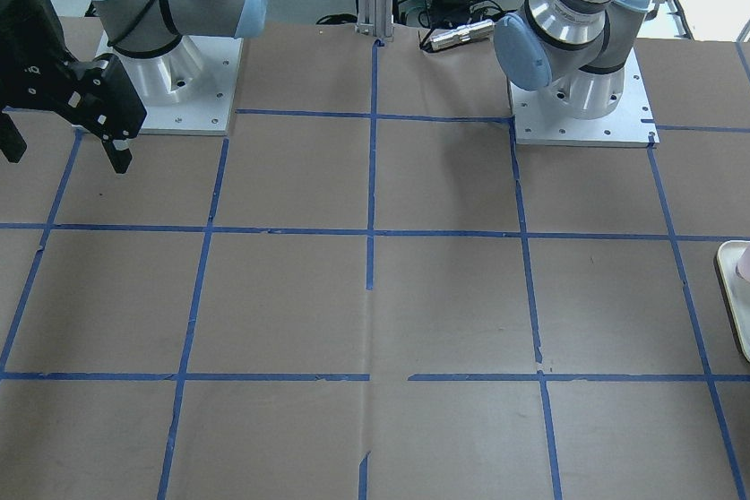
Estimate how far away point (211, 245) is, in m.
0.945
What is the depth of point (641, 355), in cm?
88.5
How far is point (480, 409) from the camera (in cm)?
83.6
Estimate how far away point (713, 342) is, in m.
0.902
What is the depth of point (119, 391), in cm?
82.7
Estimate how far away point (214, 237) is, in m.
0.951
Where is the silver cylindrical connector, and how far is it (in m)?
(464, 32), 1.176 m
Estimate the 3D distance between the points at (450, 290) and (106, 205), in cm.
55.4
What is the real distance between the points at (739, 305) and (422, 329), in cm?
47.9
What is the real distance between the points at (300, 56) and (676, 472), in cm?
93.1
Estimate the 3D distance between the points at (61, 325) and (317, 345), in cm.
35.7
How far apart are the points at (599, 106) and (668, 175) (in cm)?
16.8
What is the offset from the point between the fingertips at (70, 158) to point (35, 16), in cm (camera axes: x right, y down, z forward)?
4.4, -6.9, -12.1
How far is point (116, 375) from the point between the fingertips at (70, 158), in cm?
39.2
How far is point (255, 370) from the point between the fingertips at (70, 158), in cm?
39.7
